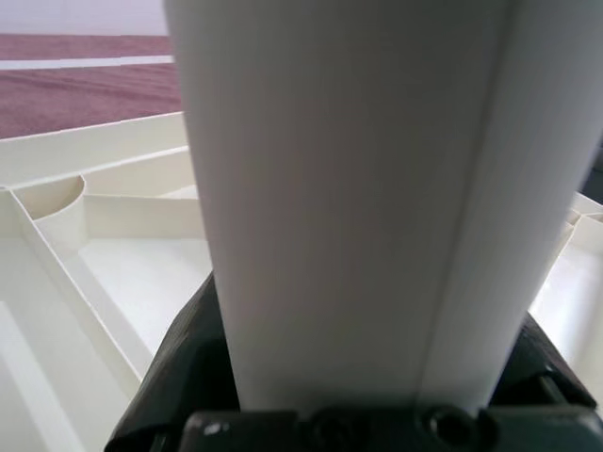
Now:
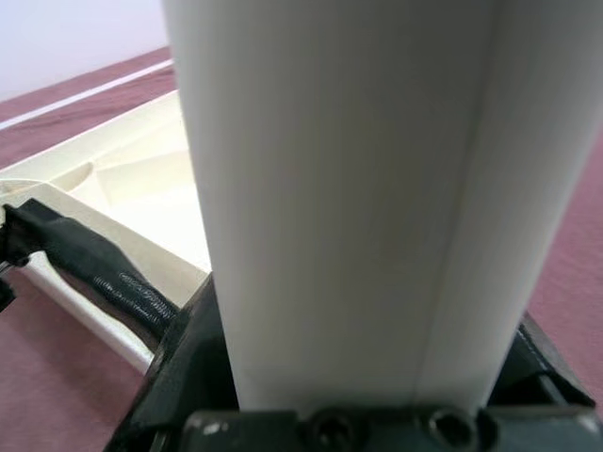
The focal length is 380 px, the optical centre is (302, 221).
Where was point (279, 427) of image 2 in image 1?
on the gripper
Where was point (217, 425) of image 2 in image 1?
on the gripper
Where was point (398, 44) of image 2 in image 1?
out of view
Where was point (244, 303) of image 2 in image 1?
moved
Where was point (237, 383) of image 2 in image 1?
moved
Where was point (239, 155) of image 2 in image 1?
moved
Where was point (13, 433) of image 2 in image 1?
out of view
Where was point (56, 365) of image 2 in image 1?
out of view
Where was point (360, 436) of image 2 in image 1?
on the gripper
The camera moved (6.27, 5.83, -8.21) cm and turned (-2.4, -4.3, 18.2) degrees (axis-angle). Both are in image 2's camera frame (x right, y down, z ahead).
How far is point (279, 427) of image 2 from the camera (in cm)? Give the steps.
In image 1: it moves with the camera, so can't triangulate
Estimated depth: about 5.6 cm
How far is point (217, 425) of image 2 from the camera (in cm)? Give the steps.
In image 1: it moves with the camera, so can't triangulate
Estimated depth: about 5.7 cm
